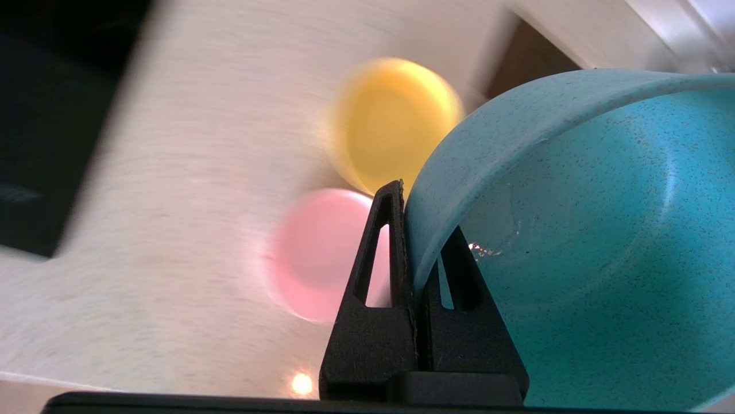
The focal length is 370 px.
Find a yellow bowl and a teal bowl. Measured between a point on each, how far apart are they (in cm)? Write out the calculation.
Yellow bowl: pixel (399, 110), depth ≈ 36.3 cm
Teal bowl: pixel (577, 176), depth ≈ 14.2 cm
Difference across the image ≈ 9.7 cm
Depth difference = 36.3 − 14.2 = 22.1 cm
Distance = √(difference across the image² + depth difference²) = √(9.7² + 22.1²) = 24.1 cm
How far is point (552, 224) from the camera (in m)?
0.152
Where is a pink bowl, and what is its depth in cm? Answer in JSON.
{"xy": [314, 243], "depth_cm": 35.2}
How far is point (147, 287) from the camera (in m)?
0.314
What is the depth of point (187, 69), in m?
0.295
